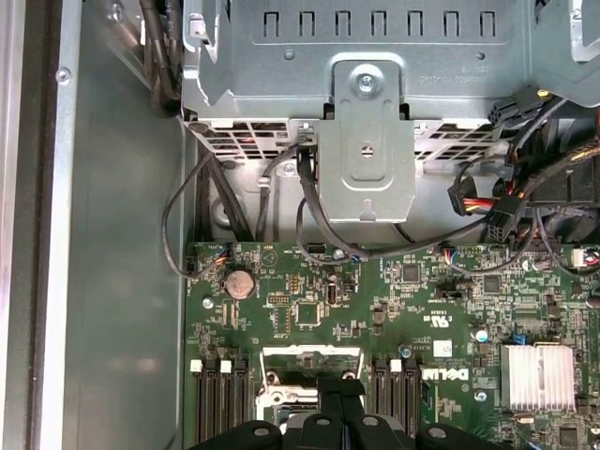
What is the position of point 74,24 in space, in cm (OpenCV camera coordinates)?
(-7.8, -7.1, 12.7)

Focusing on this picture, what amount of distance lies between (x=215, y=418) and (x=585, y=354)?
267 millimetres

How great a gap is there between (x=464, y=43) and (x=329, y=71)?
2.84 inches

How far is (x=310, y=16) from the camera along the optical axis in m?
0.194

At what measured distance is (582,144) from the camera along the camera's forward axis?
18.3 centimetres

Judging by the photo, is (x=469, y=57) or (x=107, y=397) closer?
(x=107, y=397)

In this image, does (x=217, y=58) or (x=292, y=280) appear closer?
(x=217, y=58)

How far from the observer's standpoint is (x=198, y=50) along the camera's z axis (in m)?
0.134

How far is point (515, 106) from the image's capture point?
178 mm

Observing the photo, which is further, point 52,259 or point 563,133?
point 563,133

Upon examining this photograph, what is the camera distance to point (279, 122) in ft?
0.651

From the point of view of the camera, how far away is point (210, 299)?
268 millimetres

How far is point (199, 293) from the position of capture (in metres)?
0.270

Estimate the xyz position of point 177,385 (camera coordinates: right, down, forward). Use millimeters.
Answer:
(-86, 109, 259)

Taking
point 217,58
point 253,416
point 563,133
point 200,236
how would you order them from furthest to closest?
point 200,236 → point 253,416 → point 563,133 → point 217,58

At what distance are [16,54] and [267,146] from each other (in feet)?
0.475

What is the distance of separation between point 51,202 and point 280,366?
0.191 meters

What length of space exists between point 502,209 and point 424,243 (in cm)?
8.2

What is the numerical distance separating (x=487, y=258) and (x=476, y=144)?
0.083 m

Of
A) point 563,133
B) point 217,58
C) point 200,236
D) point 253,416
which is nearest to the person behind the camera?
point 217,58

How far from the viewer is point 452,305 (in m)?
0.265

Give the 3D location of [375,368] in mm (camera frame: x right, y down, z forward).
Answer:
(51, 95, 252)

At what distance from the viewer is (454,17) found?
0.632 feet
